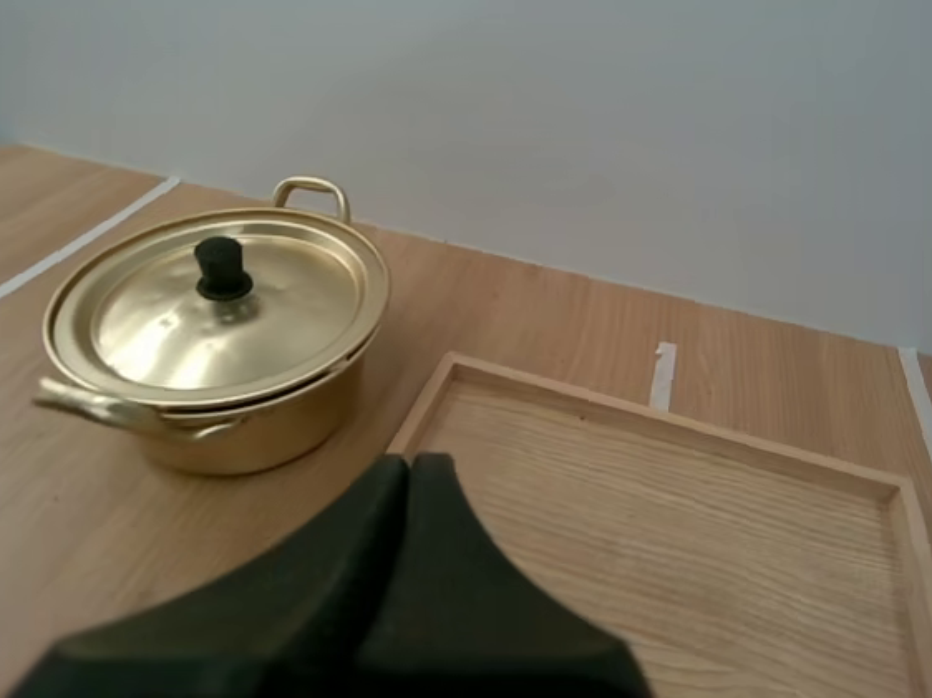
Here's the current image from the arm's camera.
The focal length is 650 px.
1. Is the wooden tray at (760, 569) on the right-hand or left-hand side of the pot at (211, 337) in this picture?
right
2. Is the width of the pot at (211, 337) larger than 0.2m?
No.
3. On screen, is the pot at (211, 337) positioned down or up compared with the wooden tray at (760, 569)?
up
